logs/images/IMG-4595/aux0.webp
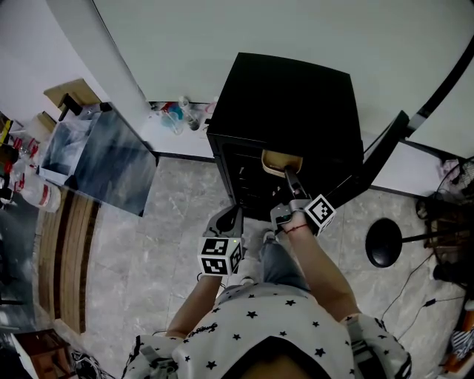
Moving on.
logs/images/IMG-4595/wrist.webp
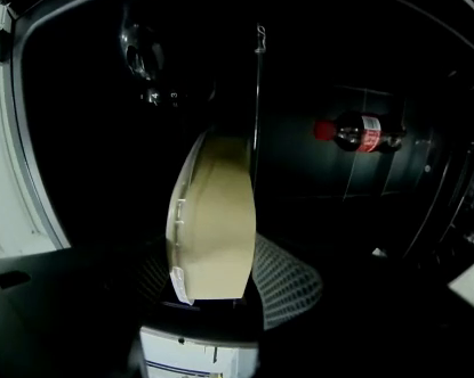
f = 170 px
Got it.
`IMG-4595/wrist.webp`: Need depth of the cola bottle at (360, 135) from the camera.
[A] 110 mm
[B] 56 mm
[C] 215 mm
C
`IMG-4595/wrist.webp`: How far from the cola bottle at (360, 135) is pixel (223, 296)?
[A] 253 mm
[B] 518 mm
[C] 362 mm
A
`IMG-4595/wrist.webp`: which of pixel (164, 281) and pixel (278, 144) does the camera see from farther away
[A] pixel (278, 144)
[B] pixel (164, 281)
A
